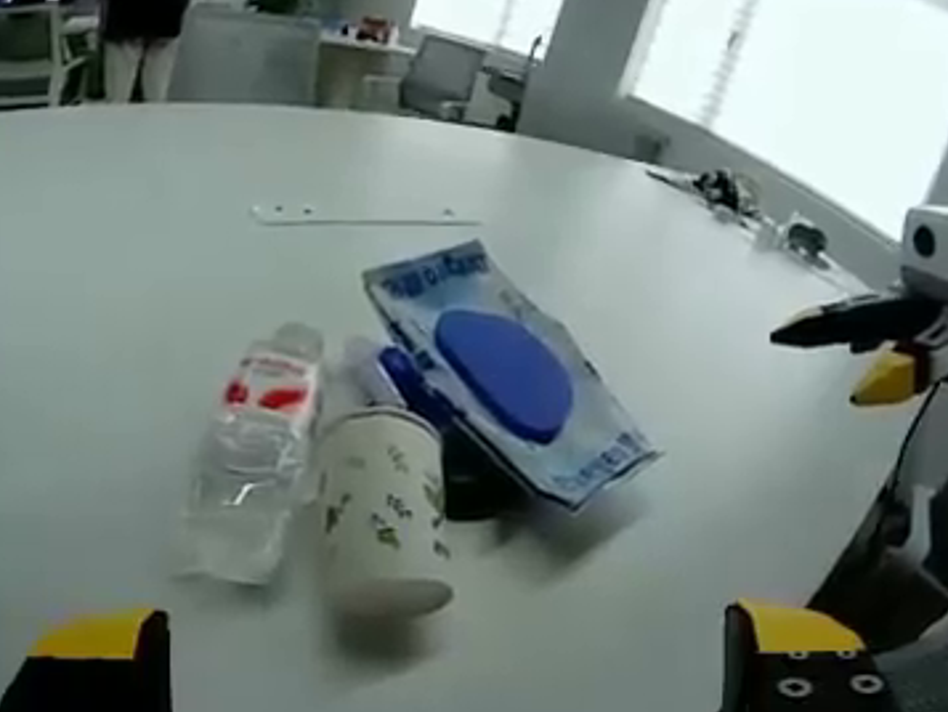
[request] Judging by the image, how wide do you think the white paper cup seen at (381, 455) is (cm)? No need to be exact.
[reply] About 5 cm
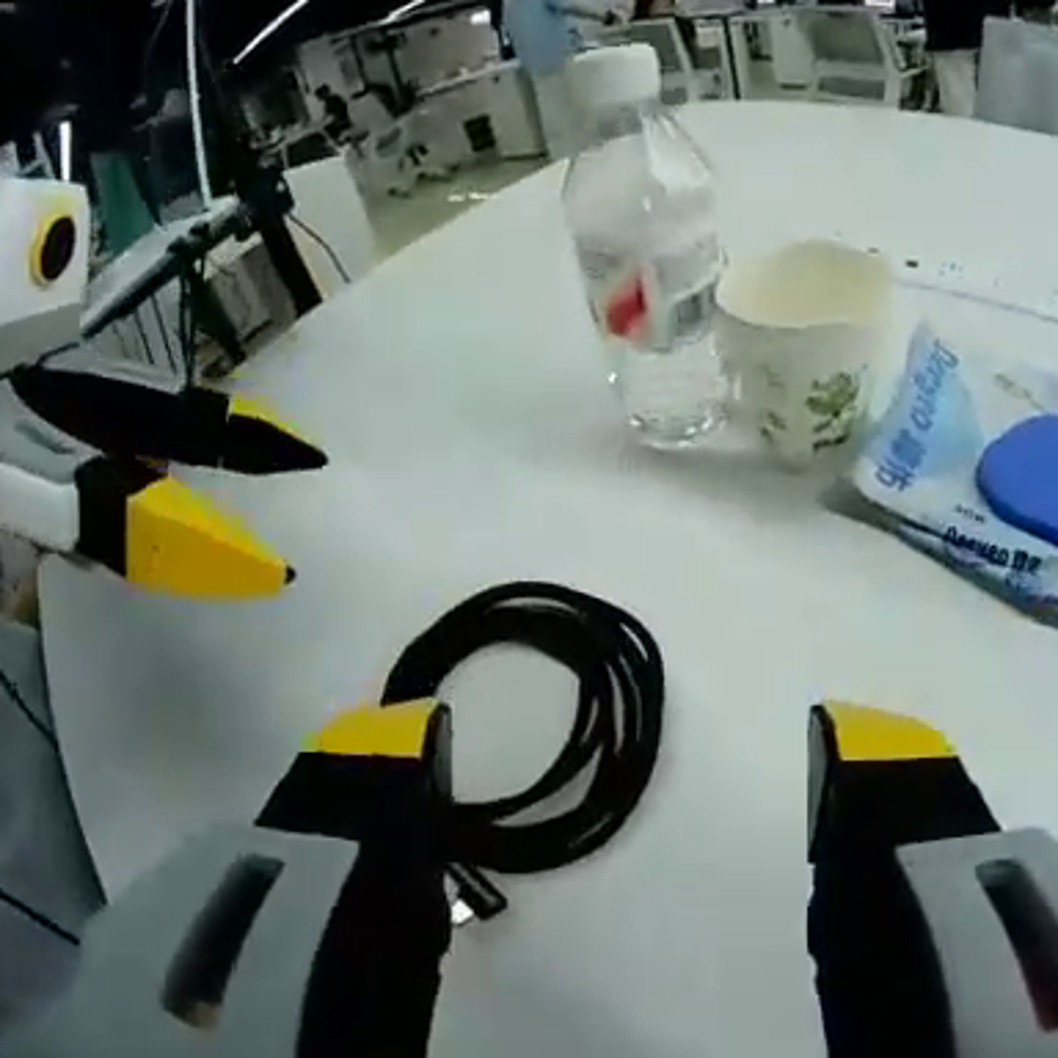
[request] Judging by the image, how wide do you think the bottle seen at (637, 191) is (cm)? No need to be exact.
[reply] About 5 cm
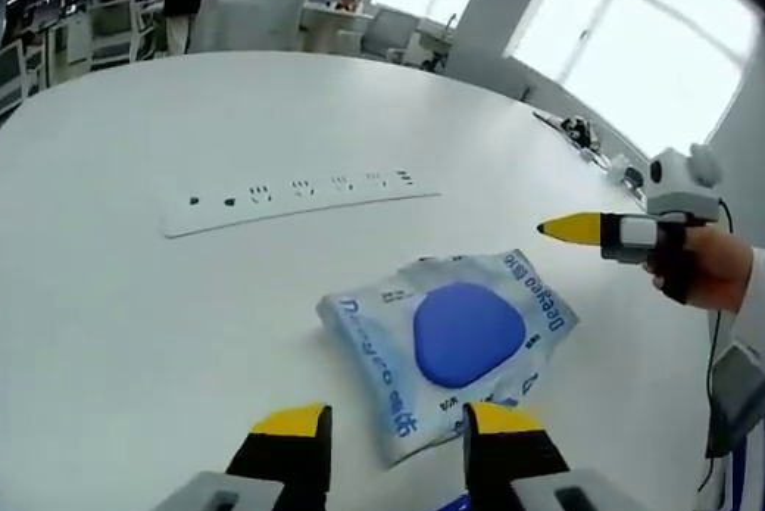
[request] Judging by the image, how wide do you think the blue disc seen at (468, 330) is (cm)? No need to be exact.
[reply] About 7 cm
